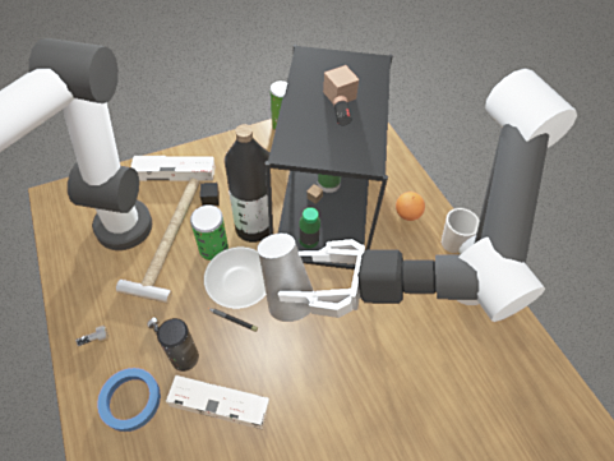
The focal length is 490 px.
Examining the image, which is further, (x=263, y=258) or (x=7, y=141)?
(x=7, y=141)

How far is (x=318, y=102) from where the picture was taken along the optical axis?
89.6 centimetres

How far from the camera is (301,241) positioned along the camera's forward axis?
1.076 metres

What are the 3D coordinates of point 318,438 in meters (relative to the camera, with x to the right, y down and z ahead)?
(0.020, 0.367, 0.888)

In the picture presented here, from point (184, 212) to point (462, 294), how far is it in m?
0.727

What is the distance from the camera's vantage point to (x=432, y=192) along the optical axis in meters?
1.200

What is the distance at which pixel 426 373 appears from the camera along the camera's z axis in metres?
0.956

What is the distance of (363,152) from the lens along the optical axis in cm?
83.1

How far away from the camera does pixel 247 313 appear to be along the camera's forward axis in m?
1.013

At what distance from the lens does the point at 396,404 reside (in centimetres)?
92.4

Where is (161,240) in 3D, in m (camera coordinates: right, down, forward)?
(-0.320, 0.022, 1.078)

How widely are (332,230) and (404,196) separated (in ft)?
0.601

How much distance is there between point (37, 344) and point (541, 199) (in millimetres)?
2087

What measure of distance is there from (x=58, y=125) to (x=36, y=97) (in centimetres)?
174.1

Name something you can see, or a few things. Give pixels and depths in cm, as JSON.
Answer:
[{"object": "can", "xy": [178, 344], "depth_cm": 83.7}, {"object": "block", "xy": [209, 194], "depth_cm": 112.6}, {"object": "cup", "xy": [461, 225], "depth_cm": 109.8}]

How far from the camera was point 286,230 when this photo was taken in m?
1.110

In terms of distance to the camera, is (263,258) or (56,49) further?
(56,49)

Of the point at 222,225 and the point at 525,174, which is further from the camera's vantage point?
the point at 222,225
